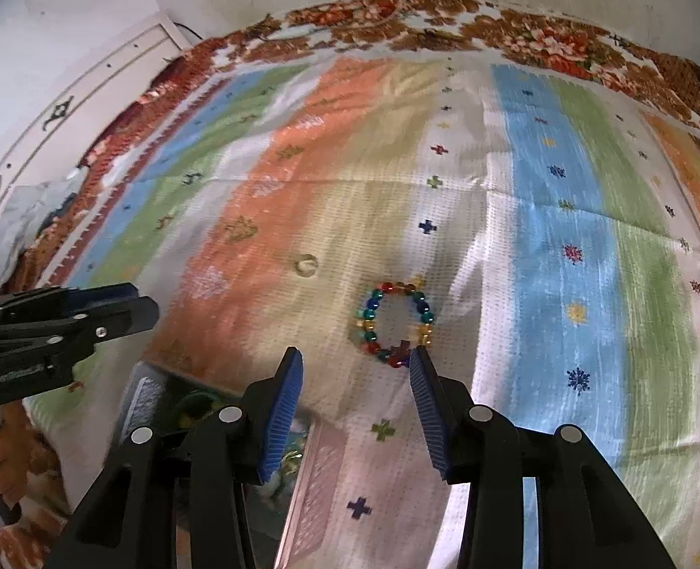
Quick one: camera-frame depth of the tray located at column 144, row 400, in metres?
0.175 meters.
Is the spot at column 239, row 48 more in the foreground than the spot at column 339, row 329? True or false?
False.
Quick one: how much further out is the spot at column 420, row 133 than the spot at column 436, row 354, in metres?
0.131 meters.
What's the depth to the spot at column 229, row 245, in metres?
0.305 meters.
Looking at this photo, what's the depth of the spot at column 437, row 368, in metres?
0.204 meters.
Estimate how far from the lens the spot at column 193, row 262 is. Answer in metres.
0.299 meters.
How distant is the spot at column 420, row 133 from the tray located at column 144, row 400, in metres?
0.393 meters.
